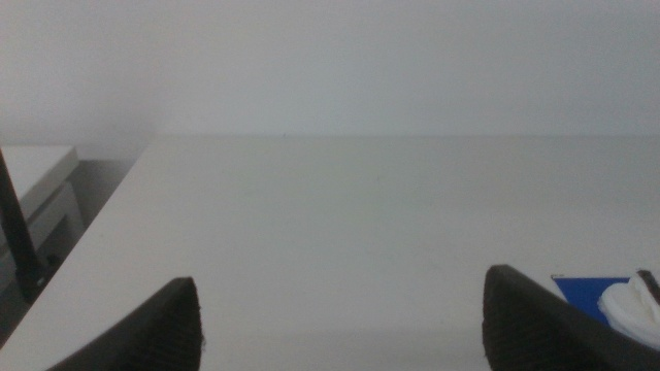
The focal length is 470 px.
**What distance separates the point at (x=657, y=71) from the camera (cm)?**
I'd estimate 63.8 cm.

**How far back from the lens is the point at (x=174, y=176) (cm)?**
That's 54.3 cm.

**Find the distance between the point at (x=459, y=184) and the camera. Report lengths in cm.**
Close to 54.3 cm.

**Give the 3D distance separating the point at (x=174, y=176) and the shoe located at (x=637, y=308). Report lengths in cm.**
It comes to 46.3 cm.

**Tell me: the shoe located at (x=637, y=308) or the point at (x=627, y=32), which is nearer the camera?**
The shoe located at (x=637, y=308) sits closer.

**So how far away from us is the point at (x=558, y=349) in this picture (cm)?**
About 8.6 cm from the camera.

